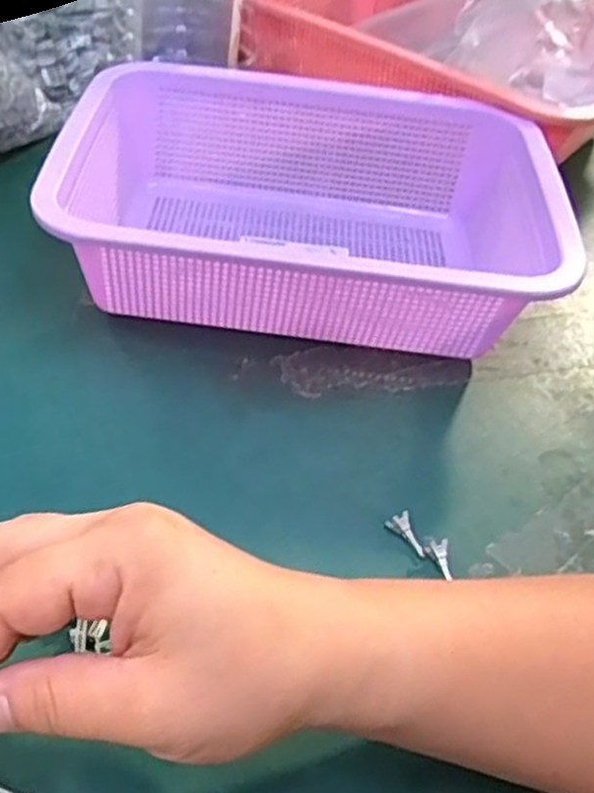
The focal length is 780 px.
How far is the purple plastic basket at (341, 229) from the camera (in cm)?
44.4
